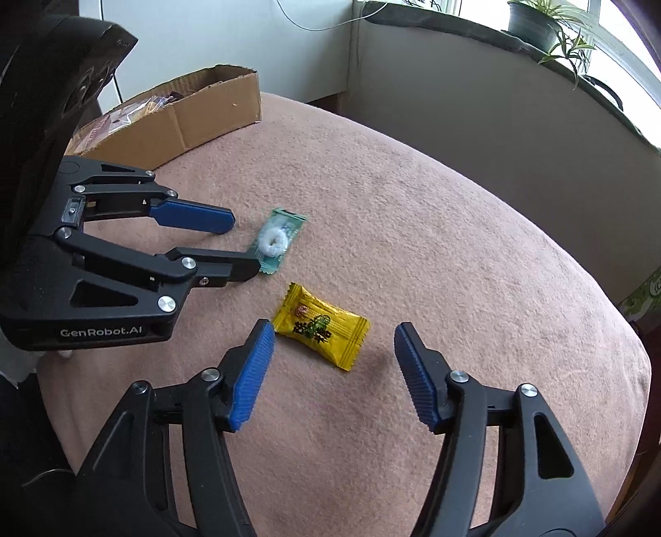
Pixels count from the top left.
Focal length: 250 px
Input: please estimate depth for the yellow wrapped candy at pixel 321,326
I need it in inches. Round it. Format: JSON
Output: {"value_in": 5}
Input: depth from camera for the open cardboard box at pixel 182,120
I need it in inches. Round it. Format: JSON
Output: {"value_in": 8}
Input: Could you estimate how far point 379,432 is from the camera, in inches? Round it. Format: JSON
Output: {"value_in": 4}
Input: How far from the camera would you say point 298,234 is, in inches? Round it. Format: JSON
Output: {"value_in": 6}
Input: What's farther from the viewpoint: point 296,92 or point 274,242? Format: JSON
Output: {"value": "point 296,92"}
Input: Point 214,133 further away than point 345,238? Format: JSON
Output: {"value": true}
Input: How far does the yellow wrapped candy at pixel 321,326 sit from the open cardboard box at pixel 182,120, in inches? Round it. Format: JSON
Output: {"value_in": 9}
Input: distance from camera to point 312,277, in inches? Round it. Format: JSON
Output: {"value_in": 6}
